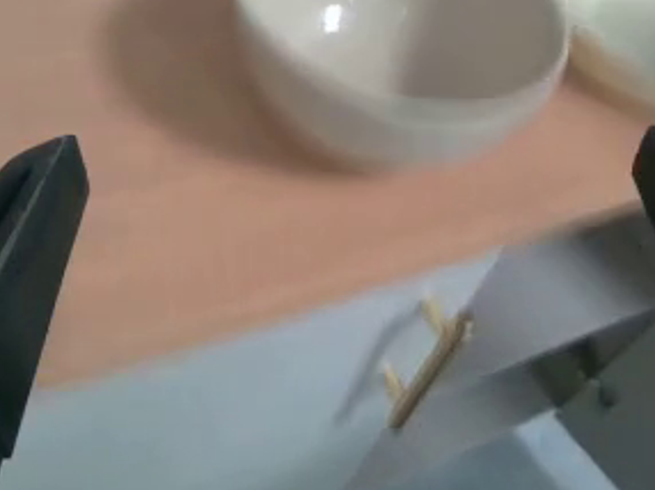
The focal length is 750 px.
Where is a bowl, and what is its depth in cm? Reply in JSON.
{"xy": [399, 17], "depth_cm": 35.7}
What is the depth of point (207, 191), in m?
0.28
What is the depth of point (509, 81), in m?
0.32
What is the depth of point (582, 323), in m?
0.73
